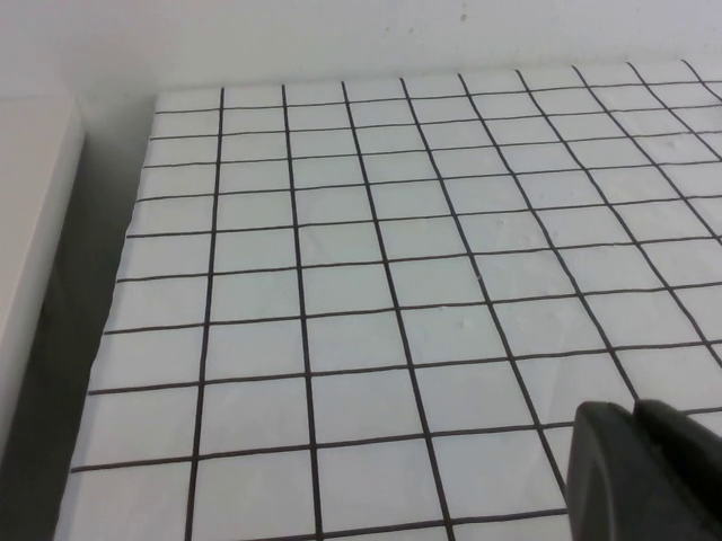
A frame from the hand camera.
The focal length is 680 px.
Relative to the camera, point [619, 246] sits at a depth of 40.4cm.
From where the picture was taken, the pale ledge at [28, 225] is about 41.5cm away.
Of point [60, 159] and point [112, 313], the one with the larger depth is point [60, 159].
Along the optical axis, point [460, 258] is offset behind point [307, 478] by 11.0cm.
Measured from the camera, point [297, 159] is 47.9cm away.
